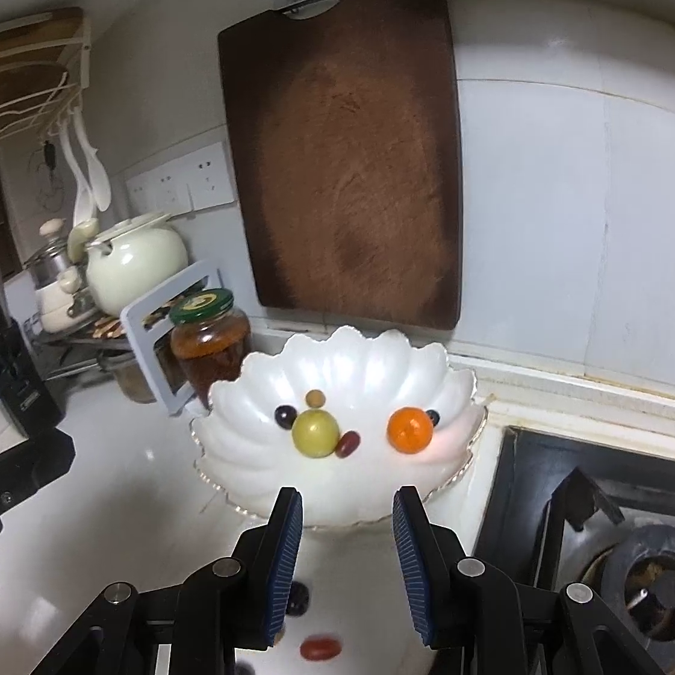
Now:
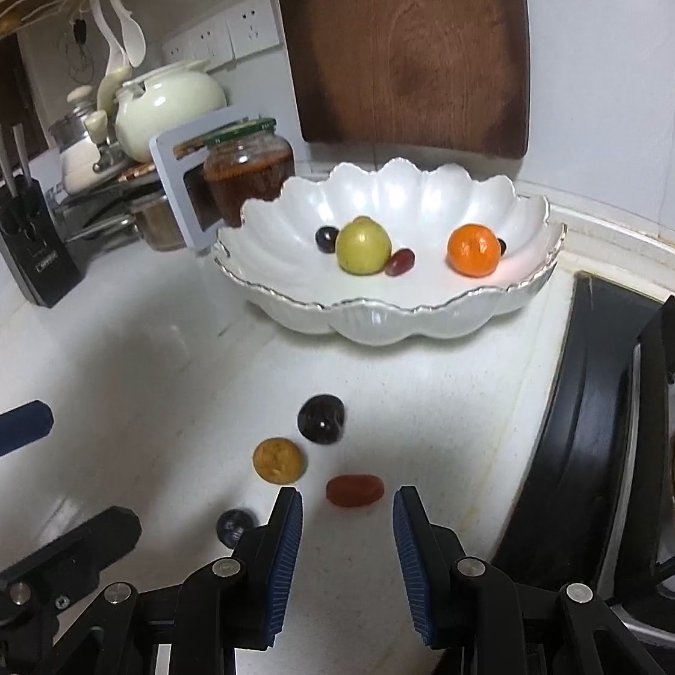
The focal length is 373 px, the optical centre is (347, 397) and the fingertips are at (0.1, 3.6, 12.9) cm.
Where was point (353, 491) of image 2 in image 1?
[319, 650]
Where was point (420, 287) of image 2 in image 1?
[365, 467]
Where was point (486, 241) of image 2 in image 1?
[419, 425]
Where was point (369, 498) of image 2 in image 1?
[331, 654]
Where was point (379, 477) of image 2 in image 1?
[338, 639]
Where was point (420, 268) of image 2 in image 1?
[365, 447]
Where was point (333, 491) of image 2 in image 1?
[305, 651]
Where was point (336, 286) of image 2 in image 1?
[295, 470]
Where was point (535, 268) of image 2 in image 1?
[460, 450]
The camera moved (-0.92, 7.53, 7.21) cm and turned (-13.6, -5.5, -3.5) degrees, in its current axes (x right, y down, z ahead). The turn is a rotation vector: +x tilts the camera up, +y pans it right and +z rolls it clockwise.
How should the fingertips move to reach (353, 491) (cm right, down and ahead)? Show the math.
Match in image 1: (319, 650)
Lens distortion: too large to triangulate
Depth by eye ≈ 18.2 cm
Right of the camera = (x - centre x) · depth / focal length = (353 - 347) · 18.2 / 373 = 0.3 cm
Down from the camera = (y - centre y) · depth / focal length = (491 - 397) · 18.2 / 373 = 4.6 cm
From the fingertips = (right, down, depth) - fingertips = (0.3, 4.6, 18.2) - (0.1, 3.6, 12.9) = (0.2, 1.0, 5.3) cm
Between the fingers? no
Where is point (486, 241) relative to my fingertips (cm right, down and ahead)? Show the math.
Match in image 1: (419, 425)
Lens distortion: too large to triangulate
Depth by eye ≈ 26.5 cm
Right of the camera ≈ 11.1 cm
Down from the camera ≈ -12.5 cm
From the fingertips = (right, down, depth) - fingertips = (11.1, -12.5, 26.5) - (0.1, 3.6, 12.9) = (11.0, -16.1, 13.6) cm
Between the fingers? no
